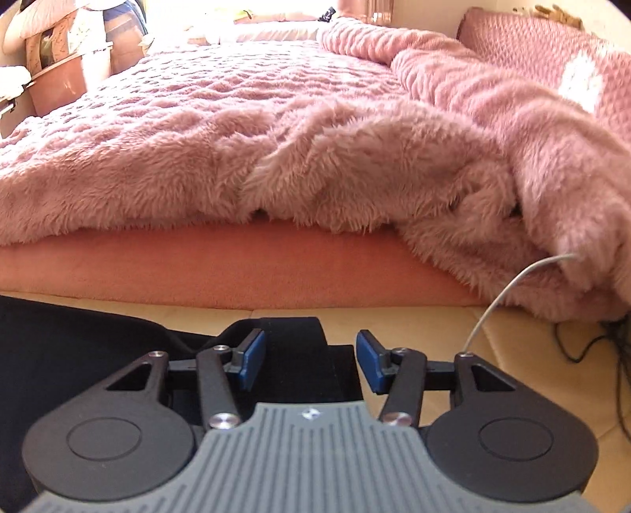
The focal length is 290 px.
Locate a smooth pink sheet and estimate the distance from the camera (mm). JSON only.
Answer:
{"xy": [237, 268], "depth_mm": 244}

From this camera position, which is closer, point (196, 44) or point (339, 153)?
point (339, 153)

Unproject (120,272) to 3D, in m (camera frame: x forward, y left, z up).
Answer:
(0.234, 0.180, -0.008)

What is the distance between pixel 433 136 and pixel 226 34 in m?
1.83

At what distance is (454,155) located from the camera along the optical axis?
209mm

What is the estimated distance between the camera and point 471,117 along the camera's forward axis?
0.24 m

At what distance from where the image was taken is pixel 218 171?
0.794 ft

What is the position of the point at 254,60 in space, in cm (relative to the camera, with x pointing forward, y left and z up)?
(80.9, 19.6, 69.4)

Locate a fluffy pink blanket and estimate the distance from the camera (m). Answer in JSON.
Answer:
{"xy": [315, 158], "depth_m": 0.224}

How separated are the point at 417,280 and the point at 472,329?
0.208 ft

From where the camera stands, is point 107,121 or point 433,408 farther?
point 107,121

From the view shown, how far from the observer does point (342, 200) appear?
248 millimetres

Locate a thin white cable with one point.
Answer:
(512, 284)

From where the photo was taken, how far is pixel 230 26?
4.511ft

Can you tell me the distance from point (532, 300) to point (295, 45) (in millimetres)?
1564

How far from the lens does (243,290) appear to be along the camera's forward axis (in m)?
0.23

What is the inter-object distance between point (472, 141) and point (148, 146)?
29.1 cm

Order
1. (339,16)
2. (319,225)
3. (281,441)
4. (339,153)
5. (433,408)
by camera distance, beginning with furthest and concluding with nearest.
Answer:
(339,16)
(319,225)
(339,153)
(433,408)
(281,441)

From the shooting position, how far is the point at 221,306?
22.2 centimetres

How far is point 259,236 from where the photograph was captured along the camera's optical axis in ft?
0.87
